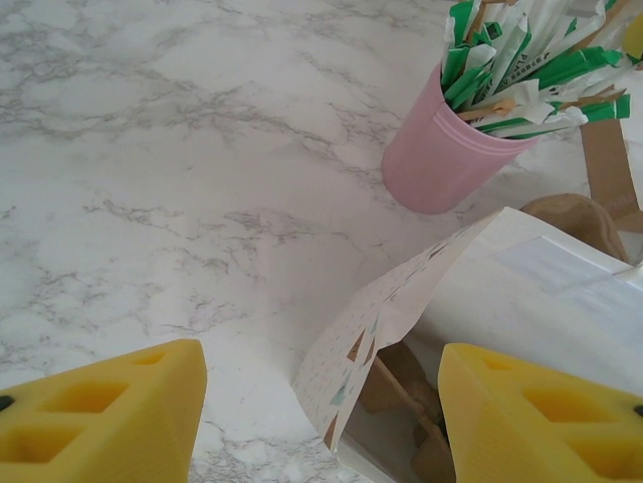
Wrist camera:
Which way is the pink cup at (438, 160) from the fingertips, left or right, and how far?
Right 10.0 cm.

Q: lateral offset of the paper bag at (514, 287) from the end effector's fingertips.
Right 10.7 cm.

Measured only along the gripper's pointing direction, how far away from the fingertips is the paper bag at (514, 287)?
About 11.3 cm.

Question for the scene: gripper goes 50 cm ahead in its facing direction — is the pink cup at (438, 160) still beyond it?
Nope.

